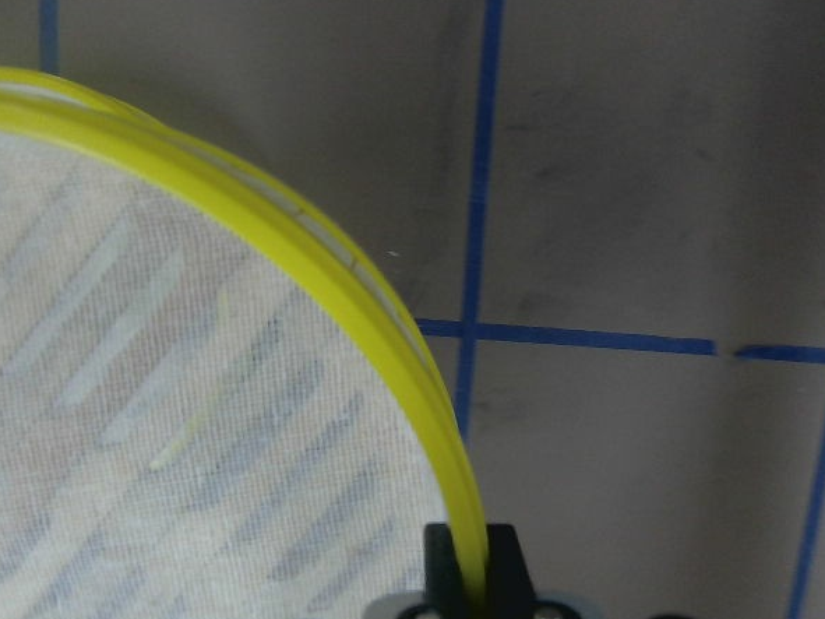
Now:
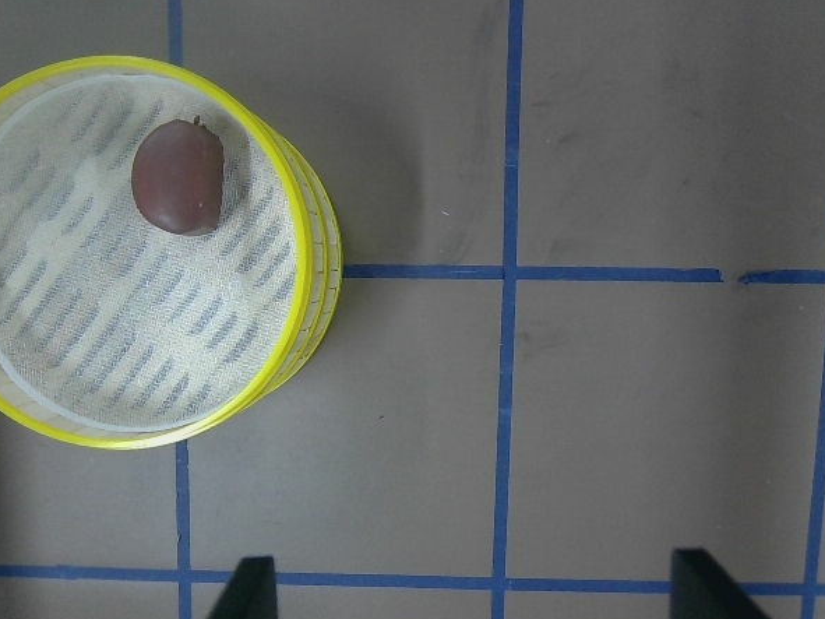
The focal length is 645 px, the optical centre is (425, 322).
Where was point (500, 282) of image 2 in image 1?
[457, 341]
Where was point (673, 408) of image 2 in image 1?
[647, 495]
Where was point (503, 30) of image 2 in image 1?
[478, 30]
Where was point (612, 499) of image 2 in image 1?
[569, 594]
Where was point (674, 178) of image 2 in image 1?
[671, 229]
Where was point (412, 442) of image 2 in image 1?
hidden
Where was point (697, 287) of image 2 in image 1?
[686, 359]
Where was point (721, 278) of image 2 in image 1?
[713, 351]
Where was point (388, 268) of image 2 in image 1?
hidden
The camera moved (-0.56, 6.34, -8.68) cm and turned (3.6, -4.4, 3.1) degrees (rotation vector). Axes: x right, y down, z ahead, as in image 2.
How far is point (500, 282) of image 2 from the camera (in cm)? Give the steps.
In image 1: (457, 341)
Lens distortion: small
With the camera's turn undone = (457, 341) rotated by (-3.6, 4.4, -3.1) degrees = (509, 379)
Parallax in y = 379 - 282 = 97 px
Pixels from centre = 379 - 322 = 57 px
Depth = (focal length * move down - pixels from centre * move ahead) / parallax = (645 * 6.34 - 57 * (-8.68)) / 97 = (4089.3 - (-494.76)) / 97 = 4584.06 / 97 = 47.3 cm
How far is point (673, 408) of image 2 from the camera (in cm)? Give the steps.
In image 1: (647, 495)
Lens distortion: small
With the camera's turn undone = (647, 495) rotated by (-3.6, 4.4, -3.1) degrees = (720, 531)
Parallax in y = 531 - 408 = 123 px
Pixels from centre = 531 - 322 = 209 px
Depth = (focal length * move down - pixels from centre * move ahead) / parallax = (645 * 6.34 - 209 * (-8.68)) / 123 = (4089.3 - (-1814.12)) / 123 = 5903.42 / 123 = 48.0 cm
